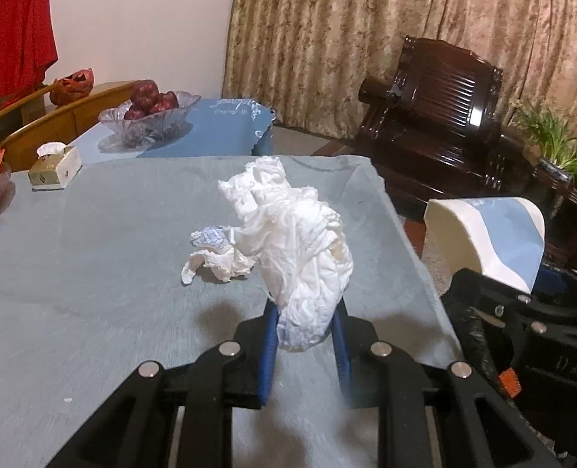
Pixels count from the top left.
Between point (459,57) and point (474,291), the one closer to the camera is point (474,291).
Measured from the camera, point (106,322) is 8.6 inches away.
Taking depth into account, point (459,57) and point (474,291) are 75.2 inches apart.
Looking through the camera, point (121,274) is about 10.6 inches away.
Measured from the camera, point (211,75) is 82.2 inches away.
